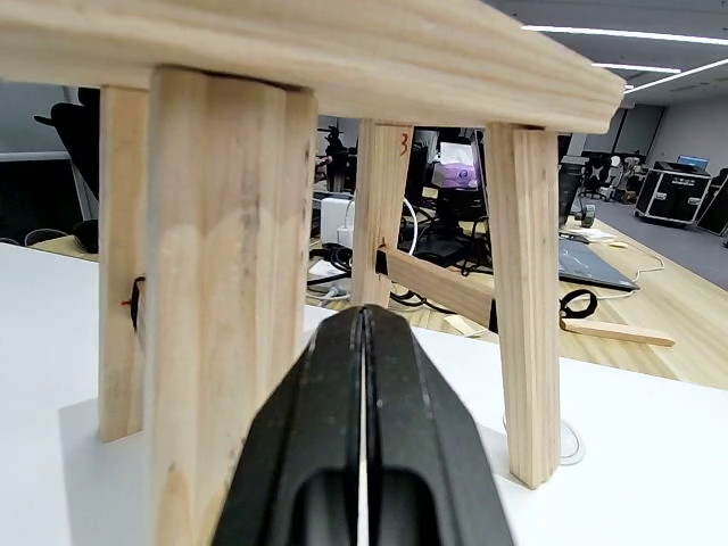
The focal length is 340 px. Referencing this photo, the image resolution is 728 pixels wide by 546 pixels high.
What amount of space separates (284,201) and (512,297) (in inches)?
5.33

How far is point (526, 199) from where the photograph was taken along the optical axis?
0.164m

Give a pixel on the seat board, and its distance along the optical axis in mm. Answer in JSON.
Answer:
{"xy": [284, 51], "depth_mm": 69}

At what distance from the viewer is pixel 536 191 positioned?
0.167 m

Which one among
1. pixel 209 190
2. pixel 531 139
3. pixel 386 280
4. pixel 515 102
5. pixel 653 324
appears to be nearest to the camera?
pixel 209 190

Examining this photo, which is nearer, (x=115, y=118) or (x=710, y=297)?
(x=115, y=118)

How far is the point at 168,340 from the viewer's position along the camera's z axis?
91mm

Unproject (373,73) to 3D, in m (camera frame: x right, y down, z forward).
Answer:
(0.002, -0.052, 0.081)

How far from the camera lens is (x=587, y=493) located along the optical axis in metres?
0.224

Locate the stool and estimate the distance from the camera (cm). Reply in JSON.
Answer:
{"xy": [223, 228], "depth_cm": 8.9}

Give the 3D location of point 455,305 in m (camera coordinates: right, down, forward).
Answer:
(0.062, 0.007, 0.230)

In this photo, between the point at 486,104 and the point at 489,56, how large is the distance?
16mm

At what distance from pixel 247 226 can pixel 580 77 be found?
0.135 meters

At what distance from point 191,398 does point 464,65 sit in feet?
0.389

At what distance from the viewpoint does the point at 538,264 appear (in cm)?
17.8

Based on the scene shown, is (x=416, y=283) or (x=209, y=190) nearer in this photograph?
(x=209, y=190)

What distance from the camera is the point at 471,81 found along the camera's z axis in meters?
0.098

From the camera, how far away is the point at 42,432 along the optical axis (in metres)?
0.226

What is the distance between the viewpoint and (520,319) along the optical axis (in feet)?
0.602
